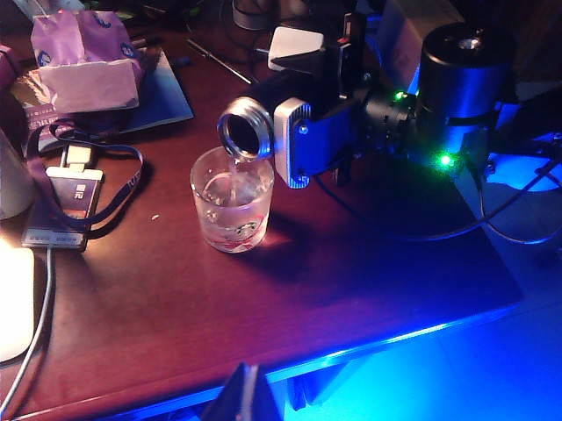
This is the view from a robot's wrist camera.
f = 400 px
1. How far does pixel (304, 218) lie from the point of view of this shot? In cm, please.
Approx. 46.7 centimeters.
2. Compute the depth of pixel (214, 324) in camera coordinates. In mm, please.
Approx. 390 millimeters.
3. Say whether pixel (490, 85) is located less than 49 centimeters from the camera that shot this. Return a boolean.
True
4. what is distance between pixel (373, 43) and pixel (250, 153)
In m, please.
Approx. 0.471 meters.
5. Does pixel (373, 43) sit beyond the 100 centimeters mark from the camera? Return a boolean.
False
